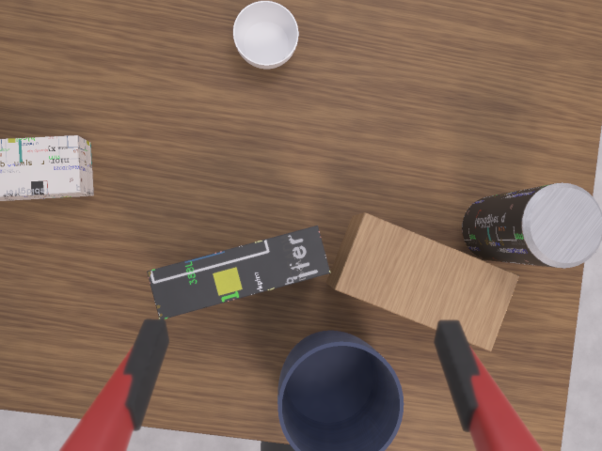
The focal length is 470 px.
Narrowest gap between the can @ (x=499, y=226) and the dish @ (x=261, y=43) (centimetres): 23
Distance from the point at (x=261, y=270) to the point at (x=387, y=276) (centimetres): 11
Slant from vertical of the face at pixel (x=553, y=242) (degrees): 90
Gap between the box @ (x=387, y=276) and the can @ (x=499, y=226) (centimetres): 1
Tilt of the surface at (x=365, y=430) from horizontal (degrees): 86
